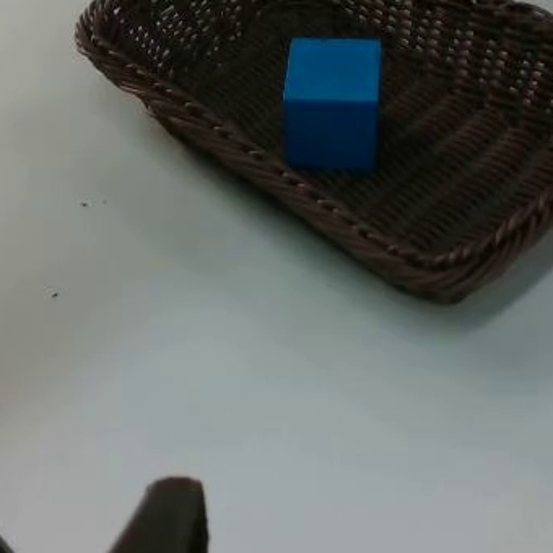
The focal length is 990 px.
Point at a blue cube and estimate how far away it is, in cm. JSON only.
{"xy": [332, 103], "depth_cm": 51.2}
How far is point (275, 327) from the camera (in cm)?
49.3
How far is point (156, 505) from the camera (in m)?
0.11
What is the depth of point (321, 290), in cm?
50.8
